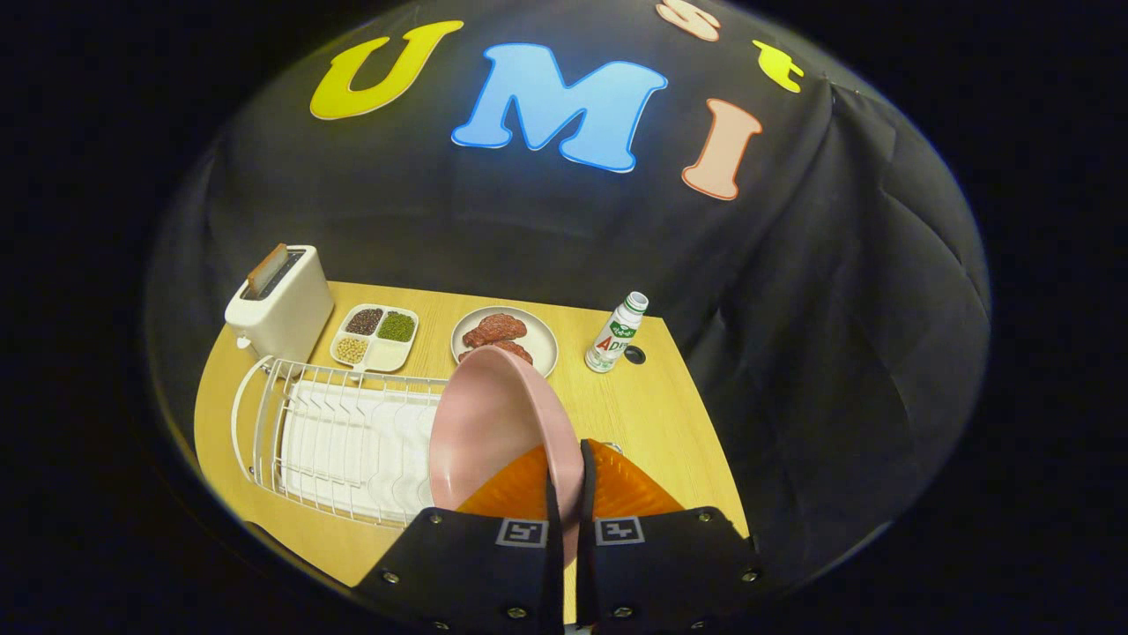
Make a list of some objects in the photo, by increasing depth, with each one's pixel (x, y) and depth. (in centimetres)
white divided plate: [381, 355], 41.7 cm
white bottle: [623, 324], 47.0 cm
yellow letter: [713, 175], 49.7 cm
raw meat: [499, 326], 55.0 cm
white divided plate: [539, 341], 56.7 cm

